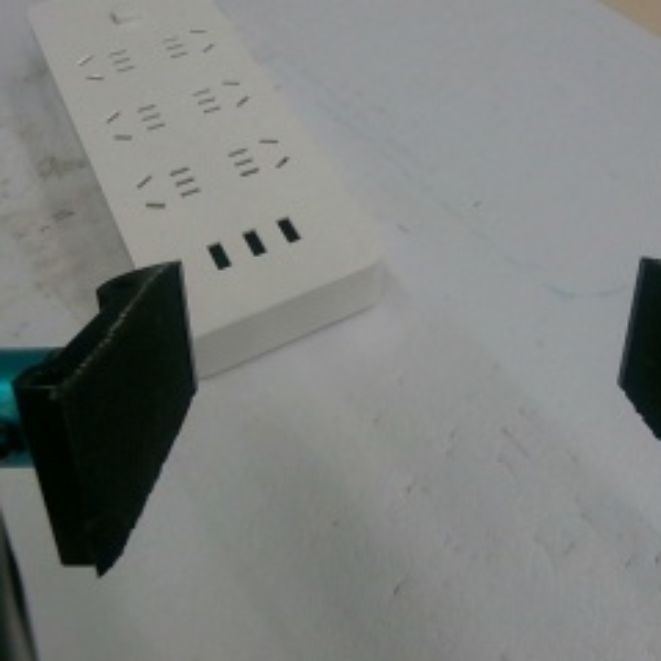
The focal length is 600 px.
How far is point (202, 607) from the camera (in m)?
0.185
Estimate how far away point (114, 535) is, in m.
0.081
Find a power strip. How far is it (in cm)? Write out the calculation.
Position in the image: (229, 199)
Endpoints: (108, 203), (290, 112)
Apparent size = √((290 − 108)² + (203 − 112)²) = 203 px
Real size ≈ 8.6 cm
Depth = focal length × real size ÷ apparent size = 600 × 8.6 ÷ 203 = 25.4 cm
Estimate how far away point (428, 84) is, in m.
0.321
